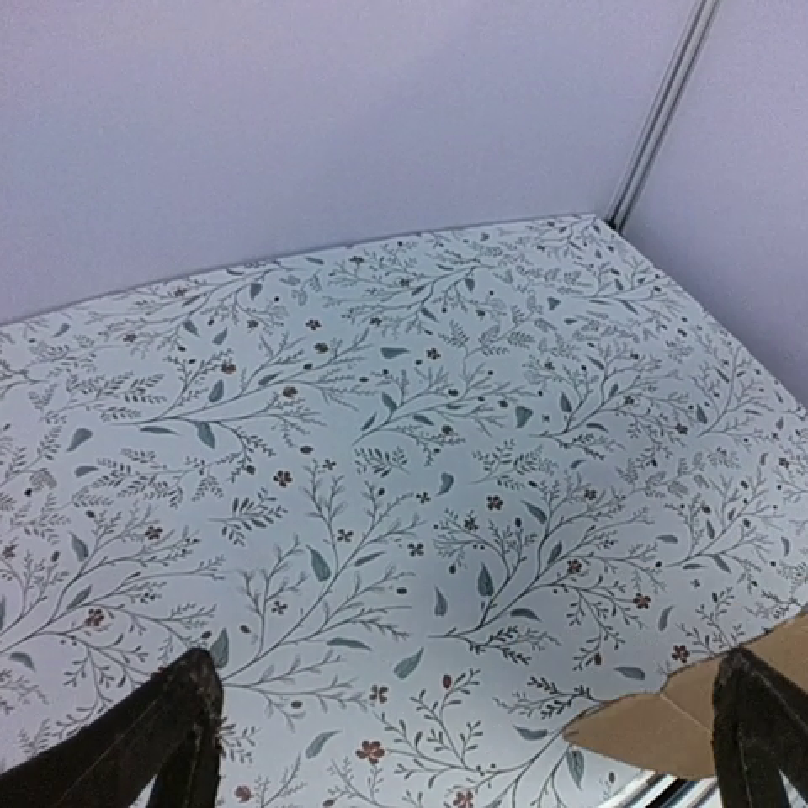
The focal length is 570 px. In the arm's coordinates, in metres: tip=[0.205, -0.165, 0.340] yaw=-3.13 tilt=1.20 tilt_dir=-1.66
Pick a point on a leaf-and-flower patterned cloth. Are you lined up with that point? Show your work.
Leaf-and-flower patterned cloth: at (455, 483)
Going straight down, the gripper lands at: (347, 789)
Offset right in the picture ≈ 0.074 m
Offset up in the picture ≈ 0.283 m
Picture right, in the arm's axes = (cos(yaw), sin(yaw)) = (cos(-3.13), sin(-3.13)) = (-1.000, -0.012)
Picture up, in the arm's axes = (-sin(yaw), cos(yaw)) = (0.012, -1.000)
Move = offset right × picture right + offset up × picture up = 0.074 × (-1.000, -0.012) + 0.283 × (0.012, -1.000) = (-0.071, -0.284) m
Target = tip + move = (0.205, -0.165) + (-0.071, -0.284) = (0.134, -0.449) m
Length of the move = √((-0.071)² + (-0.284)²) = 0.293 m
Lined up (within 0.02 m)? 0.293 ≥ 0.02, so no
